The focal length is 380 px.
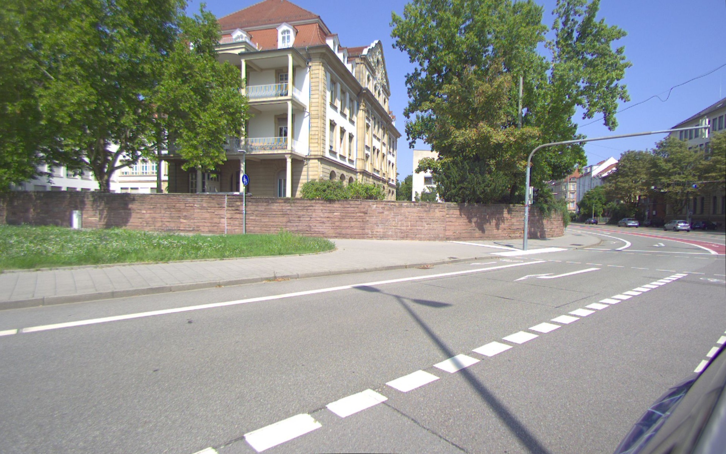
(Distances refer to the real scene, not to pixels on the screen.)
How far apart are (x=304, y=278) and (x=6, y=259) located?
6.88m

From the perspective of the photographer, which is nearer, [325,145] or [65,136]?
[65,136]

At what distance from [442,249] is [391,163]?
4932cm

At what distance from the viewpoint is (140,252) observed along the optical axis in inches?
414

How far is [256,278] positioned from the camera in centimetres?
890

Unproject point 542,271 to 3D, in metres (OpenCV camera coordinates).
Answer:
(5.45, 1.40, 11.09)

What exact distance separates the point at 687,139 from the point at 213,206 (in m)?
77.0

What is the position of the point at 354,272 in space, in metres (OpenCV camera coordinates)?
(-0.12, 1.36, 10.71)

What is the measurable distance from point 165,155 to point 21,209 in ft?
36.5

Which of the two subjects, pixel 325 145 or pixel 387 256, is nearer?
pixel 387 256

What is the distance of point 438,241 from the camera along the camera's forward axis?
21441 millimetres

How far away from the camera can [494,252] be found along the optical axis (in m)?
16.9

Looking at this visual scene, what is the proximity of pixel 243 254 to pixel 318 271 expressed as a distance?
317cm

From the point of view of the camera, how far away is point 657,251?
18449 millimetres

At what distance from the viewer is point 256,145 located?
115ft

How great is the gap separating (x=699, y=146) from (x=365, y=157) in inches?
2238

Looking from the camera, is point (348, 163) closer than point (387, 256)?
No

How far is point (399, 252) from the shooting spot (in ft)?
48.5

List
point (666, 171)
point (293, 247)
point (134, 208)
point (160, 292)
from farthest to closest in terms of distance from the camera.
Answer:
point (666, 171), point (134, 208), point (293, 247), point (160, 292)

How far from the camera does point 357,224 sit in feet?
70.8

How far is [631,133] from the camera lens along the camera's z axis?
676 inches

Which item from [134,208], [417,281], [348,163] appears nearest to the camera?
[417,281]

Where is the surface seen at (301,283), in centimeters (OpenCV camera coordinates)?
(-131, 135, 862)
